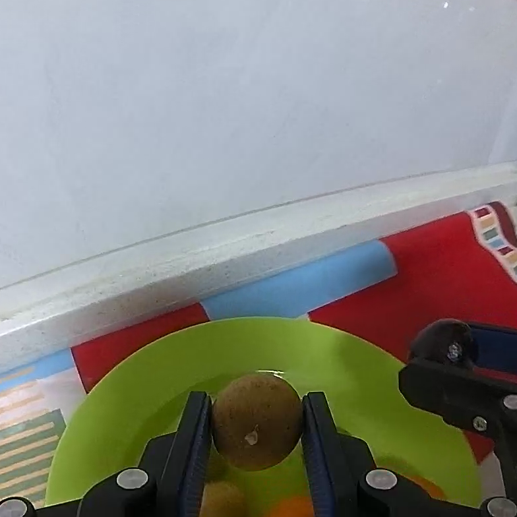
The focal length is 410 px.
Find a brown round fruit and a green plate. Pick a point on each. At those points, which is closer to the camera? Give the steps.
Brown round fruit: pixel (256, 428), depth ≈ 10.2 cm
Green plate: pixel (128, 419), depth ≈ 19.4 cm
Comparison: 10.2 < 19.4
Answer: brown round fruit
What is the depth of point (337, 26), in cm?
18.2
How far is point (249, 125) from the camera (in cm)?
20.5
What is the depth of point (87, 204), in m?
0.188
